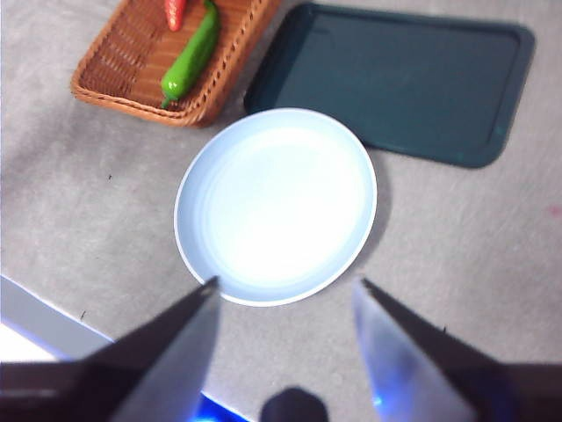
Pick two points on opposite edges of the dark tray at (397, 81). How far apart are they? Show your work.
Real span ~ 27.1 cm
Edge pixels: (268, 48), (519, 102)
Apparent span = sqrt((519 - 268)**2 + (102 - 48)**2) = 257 px
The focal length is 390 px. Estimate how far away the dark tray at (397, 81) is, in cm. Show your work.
Depth = focal length * real span / apparent span = 390 * 27.1 / 257 = 41.1 cm
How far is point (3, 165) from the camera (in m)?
0.524
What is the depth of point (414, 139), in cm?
37.6
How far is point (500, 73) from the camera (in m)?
0.376
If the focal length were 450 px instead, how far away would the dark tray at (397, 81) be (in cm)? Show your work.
Depth = focal length * real span / apparent span = 450 * 27.1 / 257 = 47.5 cm
